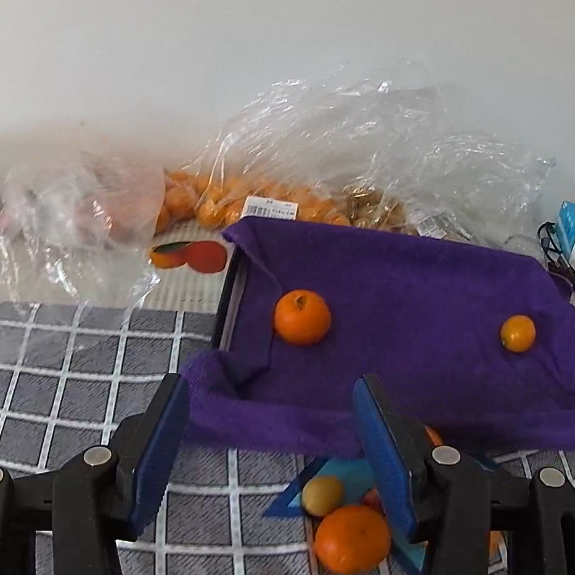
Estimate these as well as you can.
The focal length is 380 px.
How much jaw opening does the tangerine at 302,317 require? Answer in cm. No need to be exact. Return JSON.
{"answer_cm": 4}
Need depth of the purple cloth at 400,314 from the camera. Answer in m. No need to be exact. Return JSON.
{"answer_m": 0.32}
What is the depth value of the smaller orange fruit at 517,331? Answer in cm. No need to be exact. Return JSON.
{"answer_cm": 28}
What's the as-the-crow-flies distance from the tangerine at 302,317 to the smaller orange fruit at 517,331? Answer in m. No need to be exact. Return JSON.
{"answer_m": 0.19}
